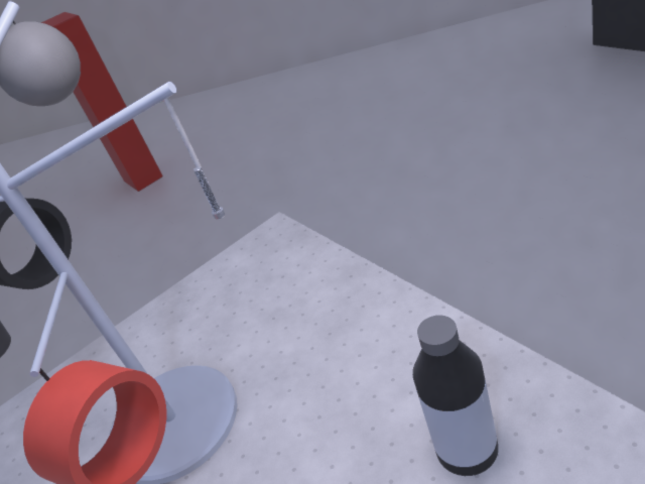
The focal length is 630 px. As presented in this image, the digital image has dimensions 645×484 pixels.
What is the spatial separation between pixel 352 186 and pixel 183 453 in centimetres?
181.1

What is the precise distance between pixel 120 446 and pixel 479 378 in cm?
29.0

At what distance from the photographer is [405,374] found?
0.650 meters

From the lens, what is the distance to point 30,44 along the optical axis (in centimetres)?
48.7

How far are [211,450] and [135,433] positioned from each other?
0.147m

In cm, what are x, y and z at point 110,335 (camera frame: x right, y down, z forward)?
(-20.0, 8.8, 59.5)

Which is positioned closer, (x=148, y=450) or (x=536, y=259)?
(x=148, y=450)

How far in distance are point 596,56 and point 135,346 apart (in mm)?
2455

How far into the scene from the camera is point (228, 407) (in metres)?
0.666

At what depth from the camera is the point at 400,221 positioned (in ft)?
6.961

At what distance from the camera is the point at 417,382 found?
19.52 inches

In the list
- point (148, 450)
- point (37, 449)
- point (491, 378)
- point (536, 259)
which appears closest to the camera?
point (37, 449)

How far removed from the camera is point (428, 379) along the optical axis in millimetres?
484

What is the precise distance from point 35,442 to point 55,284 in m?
2.158

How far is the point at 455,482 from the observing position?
0.544 metres

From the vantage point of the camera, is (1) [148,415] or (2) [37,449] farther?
(1) [148,415]

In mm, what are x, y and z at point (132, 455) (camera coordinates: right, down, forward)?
(-149, 167, 494)

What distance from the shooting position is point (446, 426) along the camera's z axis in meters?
0.503

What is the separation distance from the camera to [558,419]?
1.840 ft

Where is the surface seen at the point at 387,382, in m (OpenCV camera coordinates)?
(0.068, 0.146, 0.649)

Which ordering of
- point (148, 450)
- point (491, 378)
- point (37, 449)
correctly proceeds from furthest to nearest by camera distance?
point (491, 378), point (148, 450), point (37, 449)

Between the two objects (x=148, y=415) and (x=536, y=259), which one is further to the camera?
(x=536, y=259)

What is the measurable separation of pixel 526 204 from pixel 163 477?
1.639m
